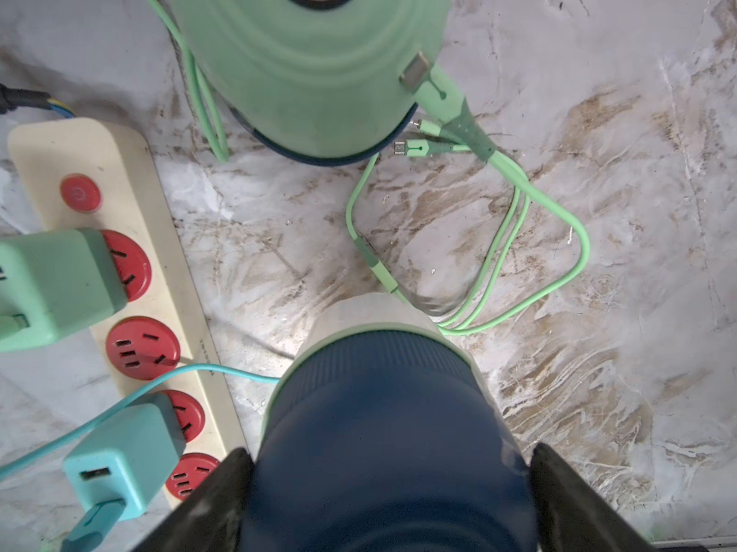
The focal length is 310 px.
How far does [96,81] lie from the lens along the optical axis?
0.590ft

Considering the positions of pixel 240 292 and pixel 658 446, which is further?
pixel 658 446

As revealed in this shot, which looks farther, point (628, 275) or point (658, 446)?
point (658, 446)

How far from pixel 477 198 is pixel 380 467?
0.616ft

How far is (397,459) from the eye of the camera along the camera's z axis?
66 mm

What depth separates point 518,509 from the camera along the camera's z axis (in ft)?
0.23

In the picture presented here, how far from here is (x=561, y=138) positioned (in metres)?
0.21

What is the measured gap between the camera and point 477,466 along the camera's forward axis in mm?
68

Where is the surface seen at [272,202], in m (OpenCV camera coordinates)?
(-0.059, -0.043, 0.202)

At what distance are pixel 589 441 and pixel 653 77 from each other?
0.29 meters

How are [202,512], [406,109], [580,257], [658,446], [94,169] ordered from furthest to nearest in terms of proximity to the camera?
[658,446] > [580,257] > [94,169] > [406,109] > [202,512]

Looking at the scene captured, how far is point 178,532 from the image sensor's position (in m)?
0.07

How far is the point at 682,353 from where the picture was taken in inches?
10.42

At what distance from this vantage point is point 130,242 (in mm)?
173

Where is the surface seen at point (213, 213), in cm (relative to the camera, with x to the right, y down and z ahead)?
(-9.4, -3.6, 20.0)

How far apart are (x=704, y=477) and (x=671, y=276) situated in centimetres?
24.7

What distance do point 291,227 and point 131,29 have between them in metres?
0.12
